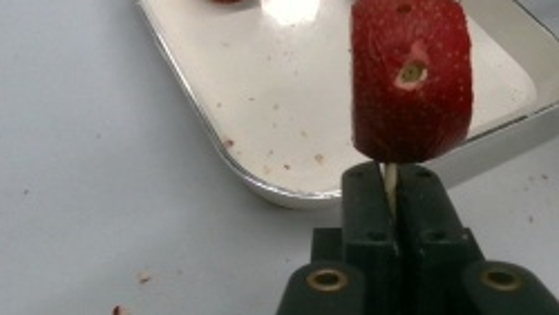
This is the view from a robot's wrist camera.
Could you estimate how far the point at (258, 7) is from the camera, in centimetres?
21.0 centimeters
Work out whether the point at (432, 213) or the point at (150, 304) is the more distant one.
the point at (150, 304)
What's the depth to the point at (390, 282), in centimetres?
7.4 centimeters
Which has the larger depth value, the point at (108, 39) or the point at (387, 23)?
the point at (108, 39)
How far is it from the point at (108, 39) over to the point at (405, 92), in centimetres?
15.4 centimeters
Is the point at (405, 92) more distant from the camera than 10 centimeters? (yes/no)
no
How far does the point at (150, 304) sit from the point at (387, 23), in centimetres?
10.1 centimeters
